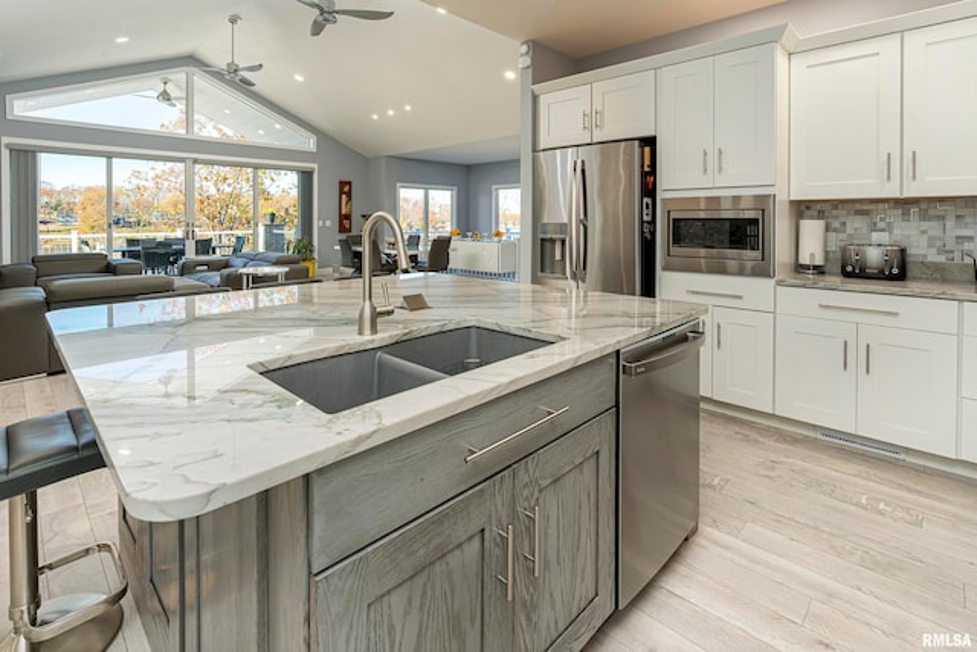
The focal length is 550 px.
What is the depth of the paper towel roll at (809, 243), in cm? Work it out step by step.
Opposite edges: (812, 219), (810, 267)
True span ~ 28.9 cm
Apparent span = sqrt((812 - 810)**2 + (267 - 219)**2) = 48 px
Depth = focal length * true span / apparent span = 550 * 28.9 / 48 = 331.1 cm
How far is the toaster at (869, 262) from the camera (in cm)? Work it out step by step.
Opposite edges: (840, 261), (906, 263)
True span ~ 36.6 cm
Apparent span = sqrt((906 - 840)**2 + (263 - 261)**2) = 66 px
Depth = focal length * true span / apparent span = 550 * 36.6 / 66 = 305.0 cm
